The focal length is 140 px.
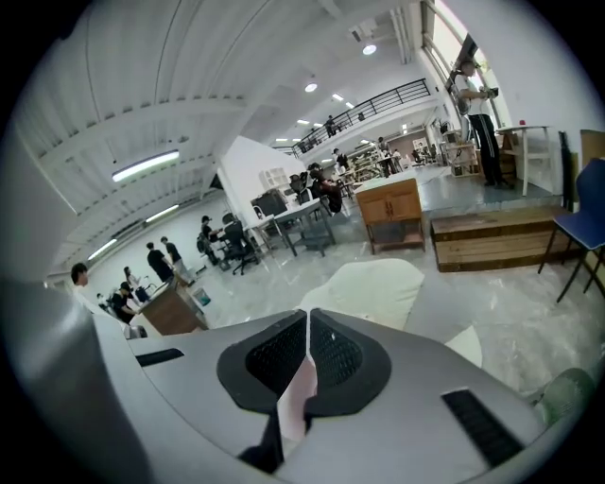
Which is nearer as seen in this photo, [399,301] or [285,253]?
[399,301]

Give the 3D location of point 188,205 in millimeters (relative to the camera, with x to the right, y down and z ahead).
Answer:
(-4347, -1283, 4118)

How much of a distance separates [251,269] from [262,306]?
4.387 feet

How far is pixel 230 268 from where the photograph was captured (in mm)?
3344

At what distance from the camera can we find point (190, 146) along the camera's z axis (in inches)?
77.64

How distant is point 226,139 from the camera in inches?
87.79

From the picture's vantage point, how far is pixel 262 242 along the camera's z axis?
3.373m

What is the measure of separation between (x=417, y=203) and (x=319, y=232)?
1.477 metres

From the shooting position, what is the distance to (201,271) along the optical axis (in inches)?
171.73

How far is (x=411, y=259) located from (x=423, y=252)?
0.158m

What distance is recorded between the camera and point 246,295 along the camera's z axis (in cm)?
184.1

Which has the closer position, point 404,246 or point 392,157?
point 404,246

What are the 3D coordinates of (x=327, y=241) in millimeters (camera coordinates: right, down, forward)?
(275, 2, 2229)

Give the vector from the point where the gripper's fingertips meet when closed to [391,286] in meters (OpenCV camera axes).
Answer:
(0.358, 0.143, 0.444)

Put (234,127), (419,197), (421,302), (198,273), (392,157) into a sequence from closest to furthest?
(421,302) → (419,197) → (234,127) → (392,157) → (198,273)

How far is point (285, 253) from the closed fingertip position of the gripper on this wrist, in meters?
2.676

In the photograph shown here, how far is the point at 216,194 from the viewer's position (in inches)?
188.64

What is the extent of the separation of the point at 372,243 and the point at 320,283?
713 millimetres

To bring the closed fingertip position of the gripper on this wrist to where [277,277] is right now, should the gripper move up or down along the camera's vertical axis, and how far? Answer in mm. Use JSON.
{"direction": "down", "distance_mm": 466}

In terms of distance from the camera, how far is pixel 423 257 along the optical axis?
1.124 m

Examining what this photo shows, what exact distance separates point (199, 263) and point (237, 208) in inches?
115.90

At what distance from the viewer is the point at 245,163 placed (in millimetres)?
3461

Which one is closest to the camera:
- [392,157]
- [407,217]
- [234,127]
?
[407,217]

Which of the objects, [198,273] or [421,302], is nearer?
[421,302]

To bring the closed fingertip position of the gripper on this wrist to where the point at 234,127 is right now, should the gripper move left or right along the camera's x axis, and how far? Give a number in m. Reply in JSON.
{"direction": "left", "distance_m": 1.343}

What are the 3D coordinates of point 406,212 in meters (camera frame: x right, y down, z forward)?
(0.857, -0.259, 1.111)

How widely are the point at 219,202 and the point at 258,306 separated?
4.976 meters
